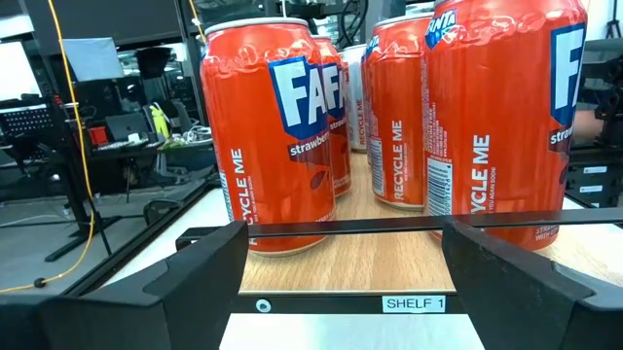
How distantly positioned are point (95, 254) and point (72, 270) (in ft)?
0.72

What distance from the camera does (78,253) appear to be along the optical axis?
256.7cm

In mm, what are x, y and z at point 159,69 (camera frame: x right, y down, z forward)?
(-1762, -1240, 3552)

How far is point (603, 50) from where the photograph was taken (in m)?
1.07

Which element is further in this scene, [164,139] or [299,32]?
[164,139]

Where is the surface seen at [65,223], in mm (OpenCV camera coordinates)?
(-2558, 458, 3205)

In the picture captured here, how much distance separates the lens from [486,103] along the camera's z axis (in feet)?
0.43

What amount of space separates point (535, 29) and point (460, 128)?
4.5cm

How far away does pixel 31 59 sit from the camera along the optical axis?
330.2 cm

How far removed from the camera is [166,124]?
2.59m

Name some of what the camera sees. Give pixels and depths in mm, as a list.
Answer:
- white label (414,303): 119 mm

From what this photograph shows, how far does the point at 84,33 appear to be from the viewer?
10.769ft

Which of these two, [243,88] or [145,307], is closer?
[145,307]

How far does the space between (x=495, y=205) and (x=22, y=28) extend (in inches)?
194.31

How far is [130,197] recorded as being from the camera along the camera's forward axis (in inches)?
150.03

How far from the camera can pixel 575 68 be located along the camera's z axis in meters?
0.13

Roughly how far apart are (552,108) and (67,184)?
3293 mm

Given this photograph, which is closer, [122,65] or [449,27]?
[449,27]
